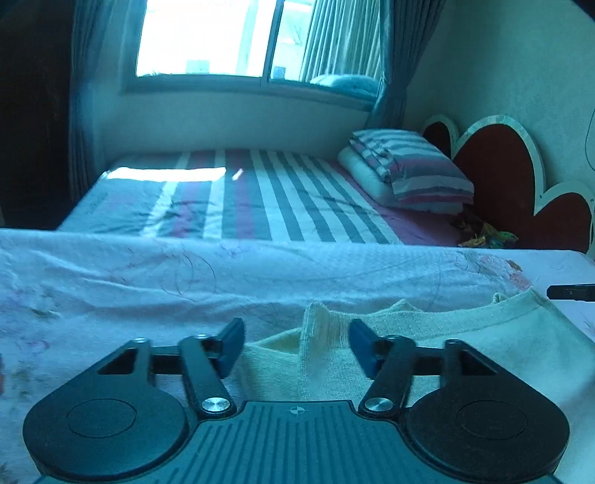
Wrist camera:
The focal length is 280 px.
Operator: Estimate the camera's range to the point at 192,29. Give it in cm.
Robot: The camera is 116.8cm from the point at 192,29.
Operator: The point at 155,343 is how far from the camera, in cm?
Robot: The point at 155,343 sits about 17.0cm away.
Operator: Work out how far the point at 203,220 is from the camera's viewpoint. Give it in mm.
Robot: It's about 870mm away.
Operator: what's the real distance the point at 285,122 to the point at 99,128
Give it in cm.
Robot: That's roughly 115.5cm.
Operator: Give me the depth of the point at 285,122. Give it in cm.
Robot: Approximately 158.5cm.
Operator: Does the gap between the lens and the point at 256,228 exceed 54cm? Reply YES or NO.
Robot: YES
